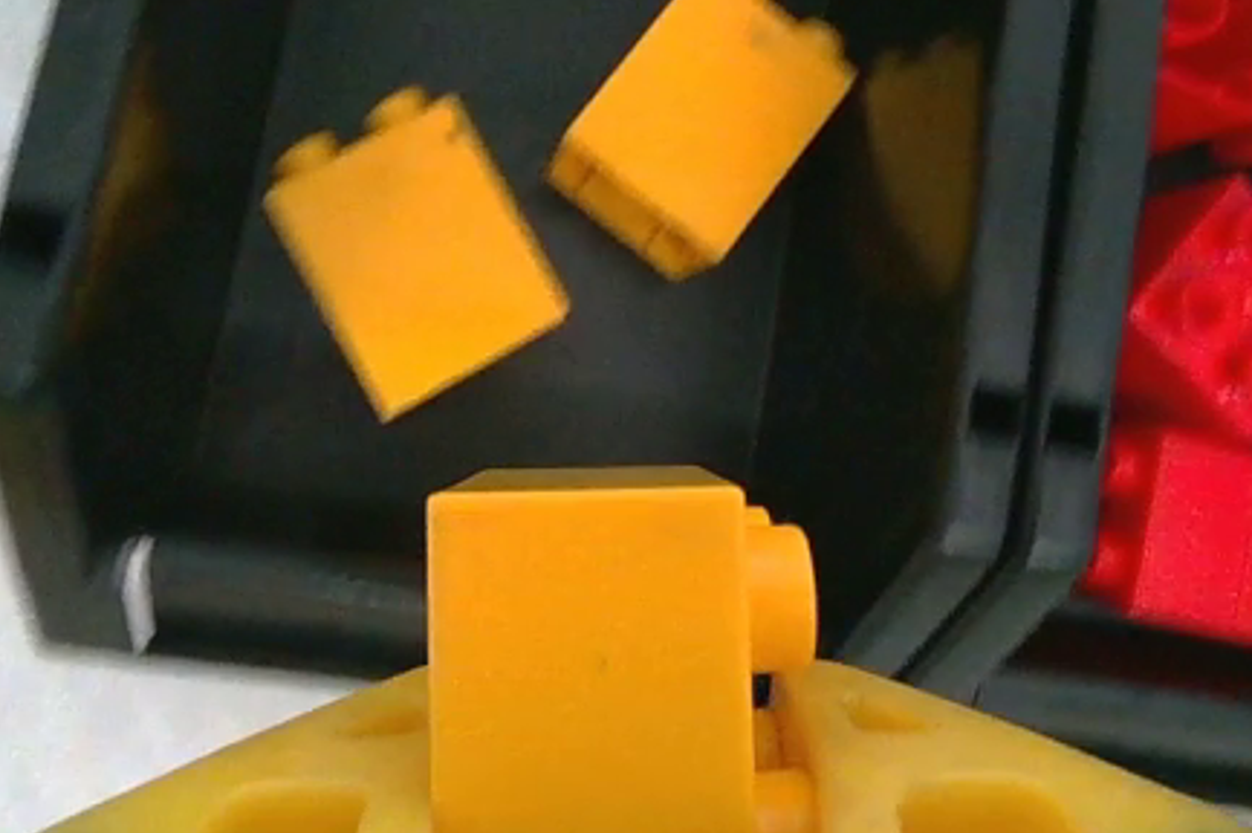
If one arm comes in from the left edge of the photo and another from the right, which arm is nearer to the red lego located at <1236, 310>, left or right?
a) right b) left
a

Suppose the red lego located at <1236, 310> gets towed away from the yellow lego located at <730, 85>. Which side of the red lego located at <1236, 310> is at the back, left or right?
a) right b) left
b

